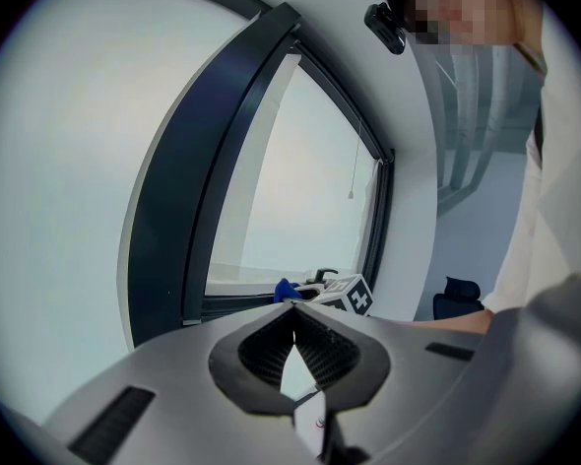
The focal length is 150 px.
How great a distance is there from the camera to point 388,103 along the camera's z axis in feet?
1.579

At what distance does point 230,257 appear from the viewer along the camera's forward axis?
33.2 cm

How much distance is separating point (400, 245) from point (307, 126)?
73.0 centimetres

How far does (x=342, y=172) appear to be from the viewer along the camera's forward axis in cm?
57.9

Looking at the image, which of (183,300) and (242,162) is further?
(242,162)

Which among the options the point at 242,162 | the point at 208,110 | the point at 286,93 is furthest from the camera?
the point at 286,93

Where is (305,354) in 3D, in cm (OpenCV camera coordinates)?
(1.1, 8.8, 9.0)

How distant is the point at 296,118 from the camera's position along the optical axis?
391mm

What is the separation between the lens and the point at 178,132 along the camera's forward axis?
14.6 centimetres

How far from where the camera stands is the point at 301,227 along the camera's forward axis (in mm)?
468

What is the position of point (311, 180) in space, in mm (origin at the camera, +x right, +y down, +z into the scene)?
(69, -170, 468)

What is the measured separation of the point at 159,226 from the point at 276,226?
0.281m

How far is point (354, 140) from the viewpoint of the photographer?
24.46 inches

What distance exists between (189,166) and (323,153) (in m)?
0.457

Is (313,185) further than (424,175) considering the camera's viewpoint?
No

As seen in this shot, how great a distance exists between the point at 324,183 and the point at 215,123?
41.0 centimetres

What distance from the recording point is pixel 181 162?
158mm

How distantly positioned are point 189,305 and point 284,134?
0.456m

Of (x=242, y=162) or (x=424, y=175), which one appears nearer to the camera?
(x=242, y=162)

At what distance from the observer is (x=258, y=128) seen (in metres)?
0.320

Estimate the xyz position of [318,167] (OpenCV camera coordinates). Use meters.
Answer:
(0.096, -0.223, 0.482)

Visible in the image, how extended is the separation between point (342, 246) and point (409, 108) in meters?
0.745

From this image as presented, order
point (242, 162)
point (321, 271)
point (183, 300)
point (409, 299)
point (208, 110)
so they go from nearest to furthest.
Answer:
1. point (208, 110)
2. point (183, 300)
3. point (242, 162)
4. point (321, 271)
5. point (409, 299)
